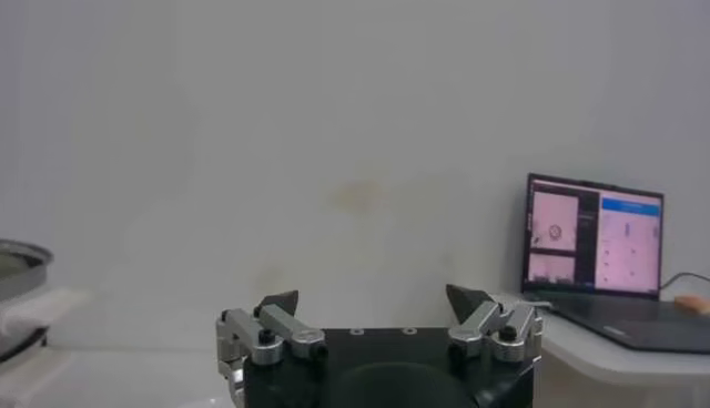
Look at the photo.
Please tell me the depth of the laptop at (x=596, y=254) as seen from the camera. 0.778 m
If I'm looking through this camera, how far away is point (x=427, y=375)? 0.135 m
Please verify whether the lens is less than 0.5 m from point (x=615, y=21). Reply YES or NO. NO
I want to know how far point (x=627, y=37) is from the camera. 0.815 m
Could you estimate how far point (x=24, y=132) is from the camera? 0.618 m
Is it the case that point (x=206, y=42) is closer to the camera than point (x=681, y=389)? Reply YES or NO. NO
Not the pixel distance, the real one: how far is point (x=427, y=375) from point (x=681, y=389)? 0.557 m
